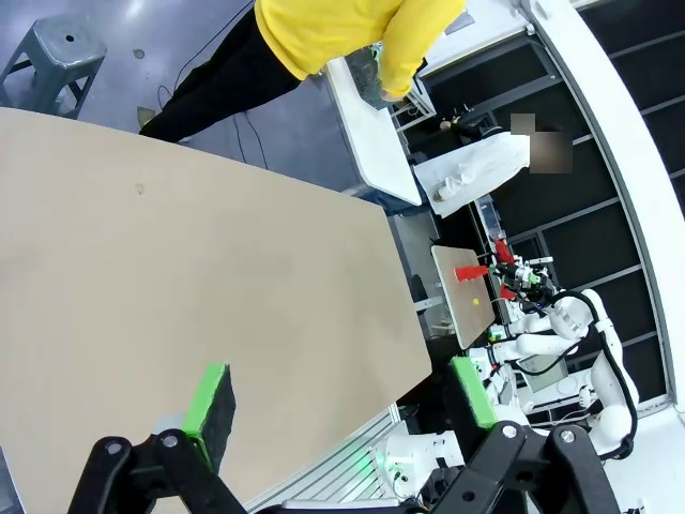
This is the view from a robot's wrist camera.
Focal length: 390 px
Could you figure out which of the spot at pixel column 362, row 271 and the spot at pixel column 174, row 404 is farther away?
The spot at pixel column 362, row 271.
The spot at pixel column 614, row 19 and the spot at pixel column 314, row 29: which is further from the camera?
The spot at pixel column 614, row 19.
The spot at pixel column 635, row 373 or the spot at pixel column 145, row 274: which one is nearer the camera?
The spot at pixel column 145, row 274.
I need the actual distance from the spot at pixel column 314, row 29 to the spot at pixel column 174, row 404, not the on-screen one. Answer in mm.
926 millimetres.
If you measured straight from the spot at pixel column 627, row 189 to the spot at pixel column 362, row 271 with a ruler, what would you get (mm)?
3817 millimetres.
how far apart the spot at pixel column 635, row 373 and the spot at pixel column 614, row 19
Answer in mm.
4159 millimetres.
